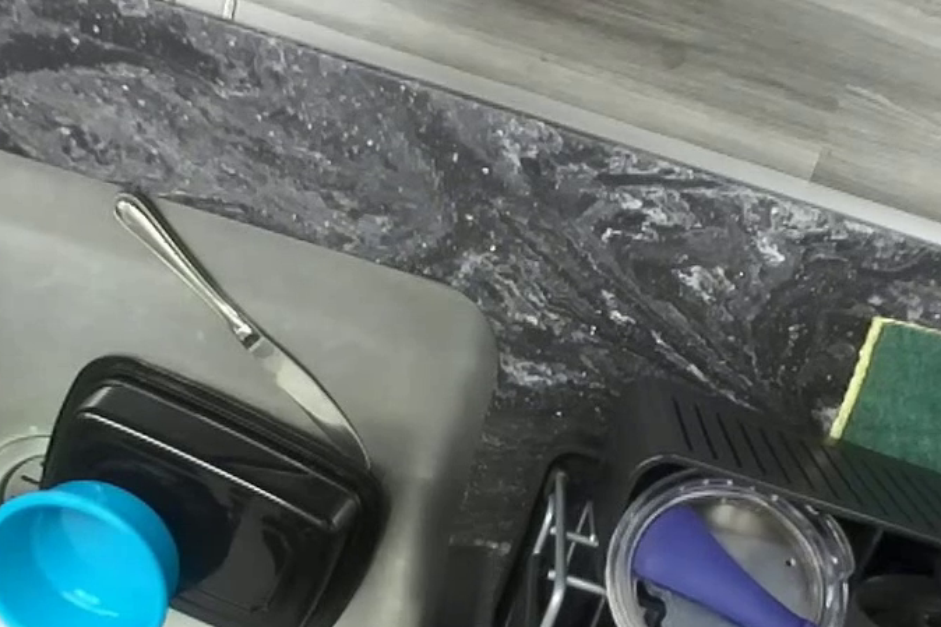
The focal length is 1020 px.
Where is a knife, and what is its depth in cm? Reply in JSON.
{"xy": [226, 312], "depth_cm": 63.9}
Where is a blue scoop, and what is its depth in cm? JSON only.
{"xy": [81, 569], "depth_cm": 64.5}
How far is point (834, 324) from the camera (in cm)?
51.0
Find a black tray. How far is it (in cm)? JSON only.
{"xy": [247, 479], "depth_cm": 63.9}
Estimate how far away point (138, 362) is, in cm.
65.2
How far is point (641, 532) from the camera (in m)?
0.38
